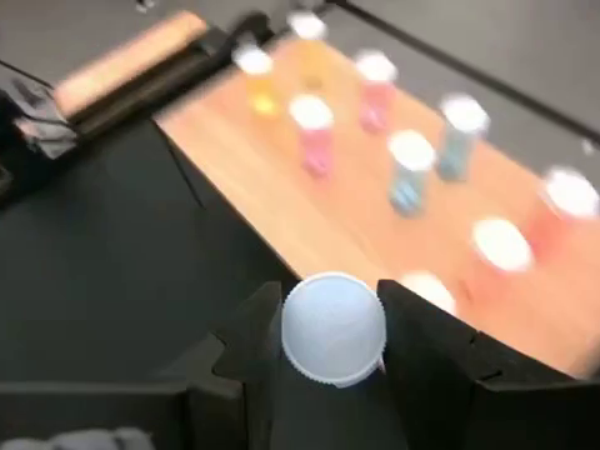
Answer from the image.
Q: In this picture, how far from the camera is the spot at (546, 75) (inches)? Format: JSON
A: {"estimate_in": 70.4}
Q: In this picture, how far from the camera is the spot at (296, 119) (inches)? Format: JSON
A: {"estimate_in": 12.0}
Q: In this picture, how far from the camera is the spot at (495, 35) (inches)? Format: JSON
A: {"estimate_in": 77.5}
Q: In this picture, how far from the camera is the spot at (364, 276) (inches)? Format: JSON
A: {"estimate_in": 11.7}
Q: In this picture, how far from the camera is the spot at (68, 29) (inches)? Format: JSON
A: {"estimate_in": 91.0}
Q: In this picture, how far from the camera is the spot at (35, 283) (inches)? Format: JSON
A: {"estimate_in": 19.5}
